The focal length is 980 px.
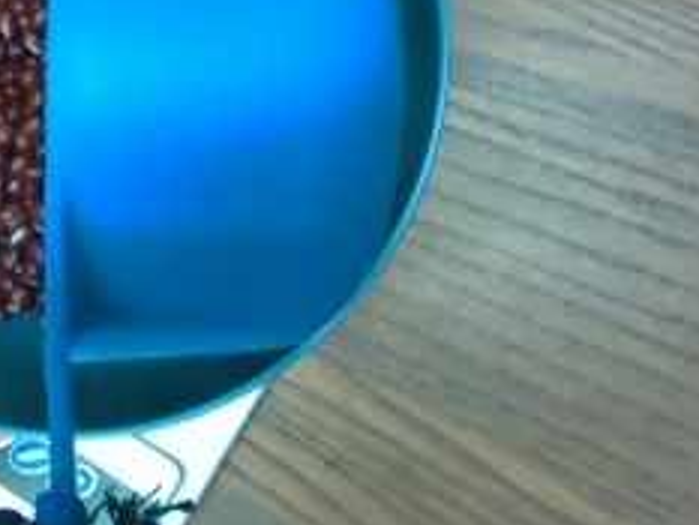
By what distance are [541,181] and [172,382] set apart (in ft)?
0.446

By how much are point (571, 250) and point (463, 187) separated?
35mm

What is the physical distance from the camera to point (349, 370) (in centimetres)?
30.8

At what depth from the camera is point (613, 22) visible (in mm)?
309

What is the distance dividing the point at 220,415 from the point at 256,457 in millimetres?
28

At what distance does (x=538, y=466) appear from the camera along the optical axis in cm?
30.9

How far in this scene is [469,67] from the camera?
30.8 centimetres

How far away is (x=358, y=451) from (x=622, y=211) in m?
0.104

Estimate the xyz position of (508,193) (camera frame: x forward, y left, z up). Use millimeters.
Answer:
(309, -45, 21)

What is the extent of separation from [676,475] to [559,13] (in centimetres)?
13.7

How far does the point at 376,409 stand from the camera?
309mm

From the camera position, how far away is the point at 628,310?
310 millimetres

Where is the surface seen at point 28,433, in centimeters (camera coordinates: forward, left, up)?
(20.2, 6.8, -3.7)

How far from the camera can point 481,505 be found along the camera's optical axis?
1.014 feet

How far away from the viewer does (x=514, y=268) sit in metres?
0.309

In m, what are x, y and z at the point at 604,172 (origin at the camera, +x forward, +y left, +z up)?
(0.309, -0.071, 0.027)

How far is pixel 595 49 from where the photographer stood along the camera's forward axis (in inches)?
12.15

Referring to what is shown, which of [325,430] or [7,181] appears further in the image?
[325,430]

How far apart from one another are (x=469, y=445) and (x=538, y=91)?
107mm
